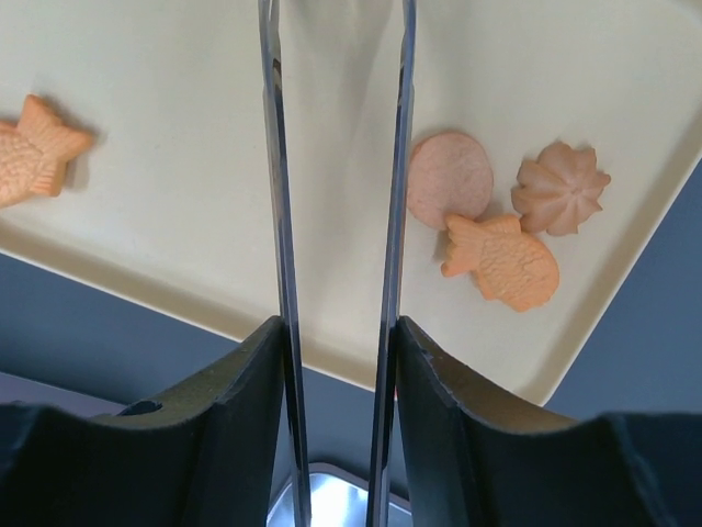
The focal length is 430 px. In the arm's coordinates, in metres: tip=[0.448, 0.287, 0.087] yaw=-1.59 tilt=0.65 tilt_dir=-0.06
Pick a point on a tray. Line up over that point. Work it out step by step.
Tray: at (159, 222)
Going straight down, the gripper lands at: (337, 277)
Error right in the image: about -0.086 m
Error up in the image: about 0.027 m
Image right, in the arm's axes = (cos(yaw), sin(yaw)) = (cos(-1.59), sin(-1.59)) = (-0.019, -1.000)
Image up, in the arm's axes = (-sin(yaw), cos(yaw)) = (1.000, -0.019)
Move = error right * image right + error up * image up = -0.086 * (-0.019, -1.000) + 0.027 * (1.000, -0.019) = (0.029, 0.085) m
New position = tip + move = (0.448, 0.287) + (0.029, 0.085) = (0.477, 0.372) m
Length of the move = sqrt(0.029^2 + 0.085^2) = 0.090 m
Lined up to begin with (within 0.02 m)? 0.090 >= 0.02, so no
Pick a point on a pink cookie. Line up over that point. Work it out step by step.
Pink cookie: at (450, 181)
Going straight down, the gripper lands at: (337, 277)
Error right in the image: about 0.052 m
Error up in the image: about 0.048 m
Image right, in the arm's axes = (cos(yaw), sin(yaw)) = (cos(-1.59), sin(-1.59)) = (-0.019, -1.000)
Image up, in the arm's axes = (-sin(yaw), cos(yaw)) = (1.000, -0.019)
Move = error right * image right + error up * image up = 0.052 * (-0.019, -1.000) + 0.048 * (1.000, -0.019) = (0.047, -0.053) m
New position = tip + move = (0.448, 0.287) + (0.047, -0.053) = (0.495, 0.234) m
Length of the move = sqrt(0.047^2 + (-0.053)^2) = 0.071 m
Lined up to begin with (within 0.02 m)? 0.071 >= 0.02, so no
